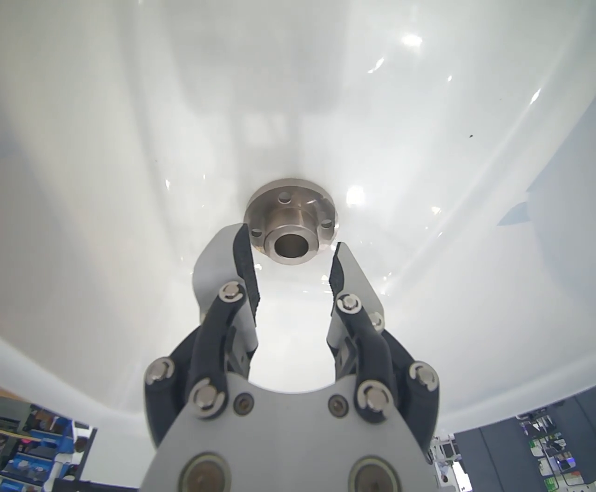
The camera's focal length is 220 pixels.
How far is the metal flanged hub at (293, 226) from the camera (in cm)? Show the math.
Actual size ≈ 5.1 cm
Edge pixels: (277, 180), (306, 261)
Size in pixels = sqrt((306 - 277)^2 + (261 - 180)^2) = 86 px
Depth = focal length * actual size / size in pixels = 220 * 5.1 / 86 = 13.0 cm
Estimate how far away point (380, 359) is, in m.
0.070
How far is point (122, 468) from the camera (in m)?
0.506
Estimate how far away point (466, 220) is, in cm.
13.9
